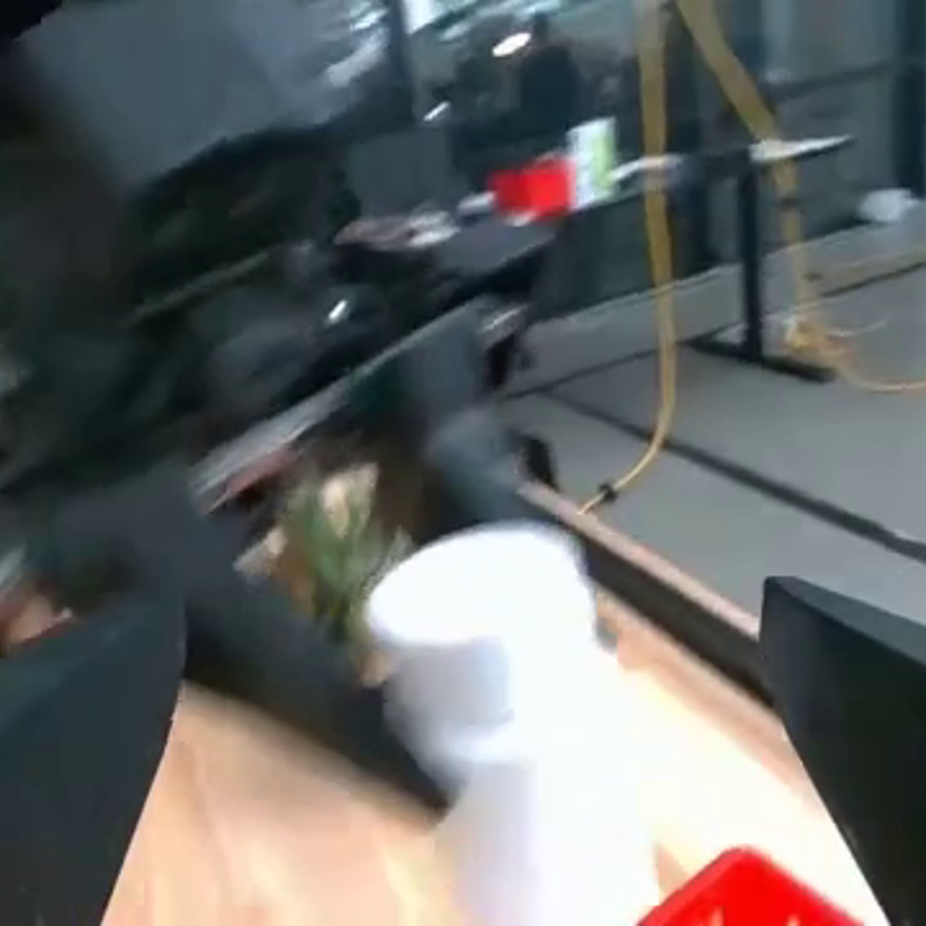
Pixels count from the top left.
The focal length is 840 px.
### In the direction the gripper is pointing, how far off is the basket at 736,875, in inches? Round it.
4 inches

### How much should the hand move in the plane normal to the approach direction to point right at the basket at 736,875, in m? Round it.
right by 0.09 metres; down by 0.14 metres

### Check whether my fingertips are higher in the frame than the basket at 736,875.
yes

